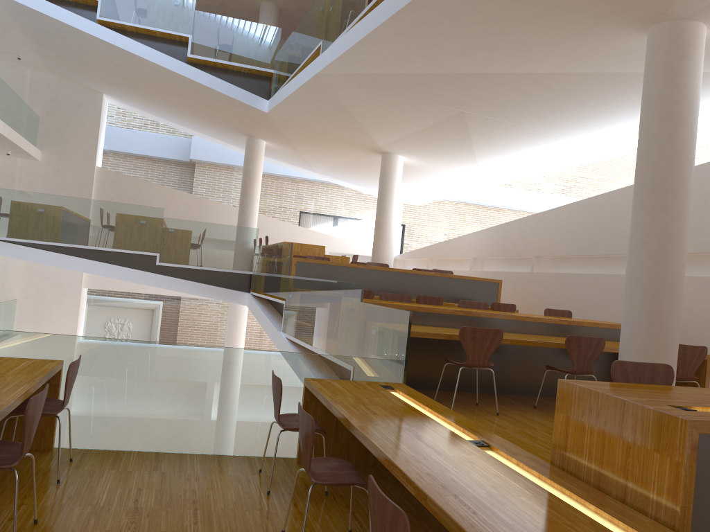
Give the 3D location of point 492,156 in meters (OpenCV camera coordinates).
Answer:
(2.31, -1.85, 10.33)

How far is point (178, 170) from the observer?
1494cm

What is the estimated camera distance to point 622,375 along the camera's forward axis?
316 cm

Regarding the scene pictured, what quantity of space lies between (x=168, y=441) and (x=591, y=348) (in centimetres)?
345

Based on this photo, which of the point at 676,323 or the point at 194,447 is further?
the point at 676,323

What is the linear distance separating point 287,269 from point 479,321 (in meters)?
3.26

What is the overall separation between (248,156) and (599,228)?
7755mm

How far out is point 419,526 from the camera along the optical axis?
11.3 feet

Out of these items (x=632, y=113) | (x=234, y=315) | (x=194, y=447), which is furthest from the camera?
(x=234, y=315)

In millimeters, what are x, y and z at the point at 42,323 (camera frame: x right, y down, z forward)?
(-7021, 1286, 13821)

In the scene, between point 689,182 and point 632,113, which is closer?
point 689,182

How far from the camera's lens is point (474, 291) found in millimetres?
9110

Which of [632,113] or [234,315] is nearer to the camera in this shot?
[632,113]

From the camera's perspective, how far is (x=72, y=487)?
351 centimetres

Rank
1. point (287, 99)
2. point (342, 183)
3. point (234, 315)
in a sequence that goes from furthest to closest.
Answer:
point (342, 183) > point (234, 315) > point (287, 99)

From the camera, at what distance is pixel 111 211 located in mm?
10138

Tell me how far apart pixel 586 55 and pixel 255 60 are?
649 centimetres

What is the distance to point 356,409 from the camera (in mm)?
3510

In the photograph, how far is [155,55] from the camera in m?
10.3

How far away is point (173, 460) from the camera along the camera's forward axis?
4173 millimetres

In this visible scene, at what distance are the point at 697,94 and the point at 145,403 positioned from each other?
4783 mm

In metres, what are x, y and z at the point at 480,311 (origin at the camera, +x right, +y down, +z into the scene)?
(1.28, 0.46, 6.28)

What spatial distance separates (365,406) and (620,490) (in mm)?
1593
